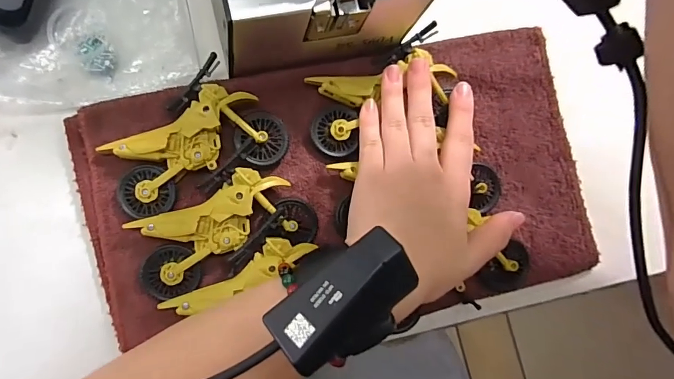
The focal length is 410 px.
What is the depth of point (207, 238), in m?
0.26
